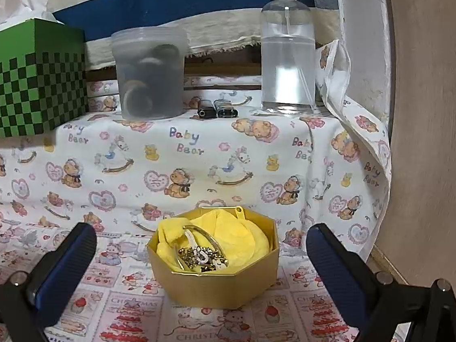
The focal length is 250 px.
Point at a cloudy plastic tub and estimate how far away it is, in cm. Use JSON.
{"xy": [149, 71], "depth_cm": 26.0}
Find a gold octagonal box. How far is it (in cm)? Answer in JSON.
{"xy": [215, 284], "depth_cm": 17.0}
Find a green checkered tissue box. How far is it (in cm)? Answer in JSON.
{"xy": [21, 82], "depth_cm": 21.7}
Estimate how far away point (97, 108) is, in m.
0.362
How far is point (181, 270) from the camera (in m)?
0.187
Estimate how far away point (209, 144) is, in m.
0.256
